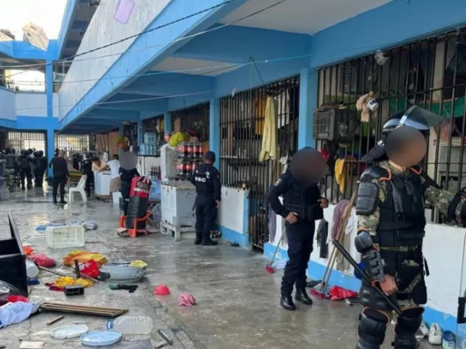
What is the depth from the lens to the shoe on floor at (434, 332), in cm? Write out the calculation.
Opposite edges: (435, 323), (434, 345)
Physical size across the line of sight ≈ 21.2 cm
Size in pixels = √((435 - 434)² + (345 - 323)²) = 22 px
Focal length ≈ 500 px
Depth = focal length × physical size / size in pixels = 500 × 21.2 / 22 = 481.8 cm
